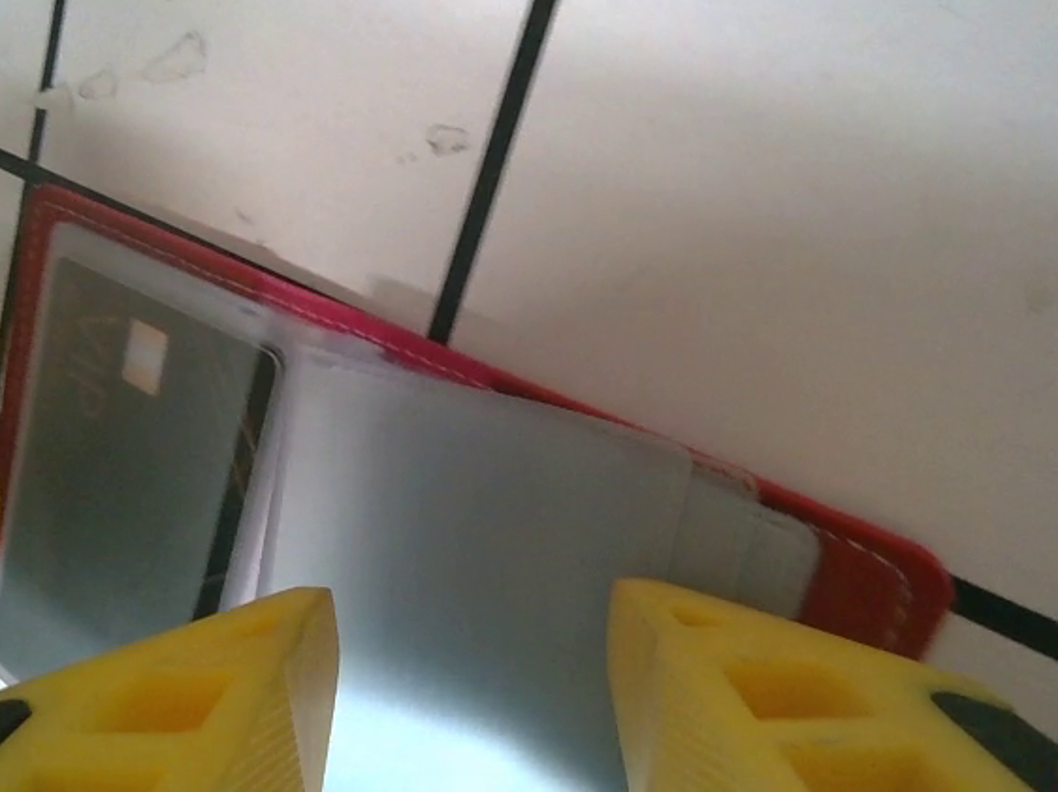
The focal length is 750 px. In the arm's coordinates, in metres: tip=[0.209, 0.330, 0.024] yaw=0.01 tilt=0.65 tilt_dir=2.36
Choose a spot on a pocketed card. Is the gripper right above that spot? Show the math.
Pocketed card: pixel (134, 473)
Where the gripper would land: (500, 600)
Gap right in the image ≈ -0.066 m
Gap up in the image ≈ 0.014 m
Image right, in the arm's axes = (cos(yaw), sin(yaw)) = (cos(0.01), sin(0.01)) = (1.000, 0.010)
Image up, in the arm's axes = (-sin(yaw), cos(yaw)) = (-0.010, 1.000)
Move = gap right · image right + gap up · image up = -0.066 · (1.000, 0.010) + 0.014 · (-0.010, 1.000) = (-0.066, 0.013) m
New position = tip + move = (0.209, 0.330) + (-0.066, 0.013) = (0.143, 0.343) m
Length of the move = √((-0.066)² + 0.013²) = 0.067 m
Lined up (within 0.02 m)? 0.067 ≥ 0.02, so no
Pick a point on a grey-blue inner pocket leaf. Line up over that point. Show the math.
Grey-blue inner pocket leaf: pixel (477, 531)
Where the gripper would land: (500, 600)
Gap right in the image ≈ -0.004 m
Gap up in the image ≈ 0.009 m
Image right, in the arm's axes = (cos(yaw), sin(yaw)) = (cos(0.01), sin(0.01)) = (1.000, 0.010)
Image up, in the arm's axes = (-sin(yaw), cos(yaw)) = (-0.010, 1.000)
Move = gap right · image right + gap up · image up = -0.004 · (1.000, 0.010) + 0.009 · (-0.010, 1.000) = (-0.004, 0.009) m
New position = tip + move = (0.209, 0.330) + (-0.004, 0.009) = (0.205, 0.339) m
Length of the move = √((-0.004)² + 0.009²) = 0.010 m
Lined up to begin with (within 0.02 m)? 0.010 < 0.02, so yes
